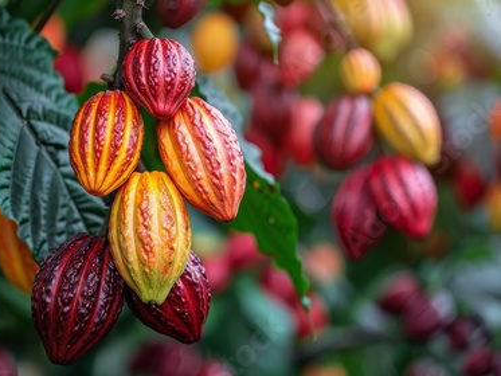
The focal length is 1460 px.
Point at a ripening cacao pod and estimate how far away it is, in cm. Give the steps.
Pixel: (149, 235)
Opposite edges: (147, 172), (153, 301)
Size in the image = √((153 − 147)² + (301 − 172)²) = 129 px
Real size ≈ 14.8 cm
Distance from the camera = focal length × real size / size in the image = 1460 × 14.8 / 129 = 167.5 cm
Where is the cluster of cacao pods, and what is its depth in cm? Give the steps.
Pixel: (140, 207)
Opposite edges: (75, 360), (186, 51)
Size in the image = √((186 − 75)² + (360 − 51)²) = 328 px
Real size ≈ 38.4 cm
Distance from the camera = focal length × real size / size in the image = 1460 × 38.4 / 328 = 170.9 cm
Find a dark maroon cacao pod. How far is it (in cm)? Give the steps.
Pixel: (75, 297)
Opposite edges: (61, 363), (92, 235)
Size in the image = √((92 − 61)² + (363 − 235)²) = 132 px
Real size ≈ 15.6 cm
Distance from the camera = focal length × real size / size in the image = 1460 × 15.6 / 132 = 172.5 cm
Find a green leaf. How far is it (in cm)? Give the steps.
Pixel: (261, 200)
Opposite edges: (210, 79), (306, 305)
Size in the image = √((306 − 210)² + (305 − 79)²) = 246 px
Real size ≈ 34.7 cm
Distance from the camera = focal length × real size / size in the image = 1460 × 34.7 / 246 = 205.9 cm
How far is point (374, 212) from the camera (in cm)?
234.5
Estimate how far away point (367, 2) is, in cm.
261.5
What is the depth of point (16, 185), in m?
1.90
